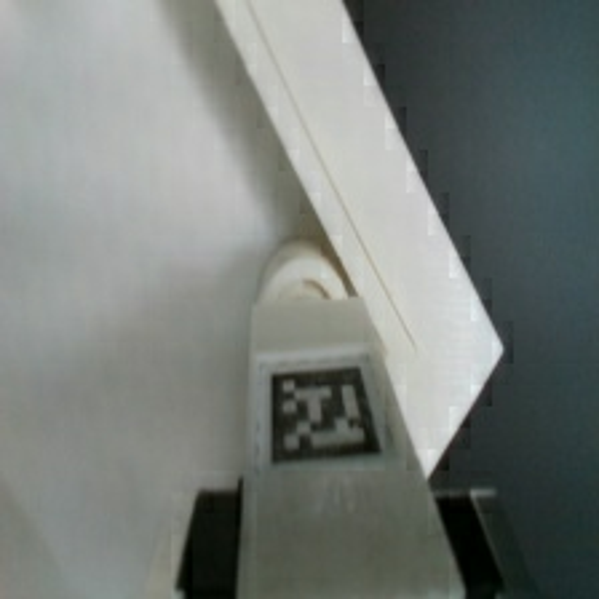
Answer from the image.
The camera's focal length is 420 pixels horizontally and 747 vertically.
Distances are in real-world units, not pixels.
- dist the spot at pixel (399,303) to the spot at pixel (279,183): 4.8 cm
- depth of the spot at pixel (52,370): 15.0 cm
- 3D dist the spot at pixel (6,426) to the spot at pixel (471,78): 18.2 cm
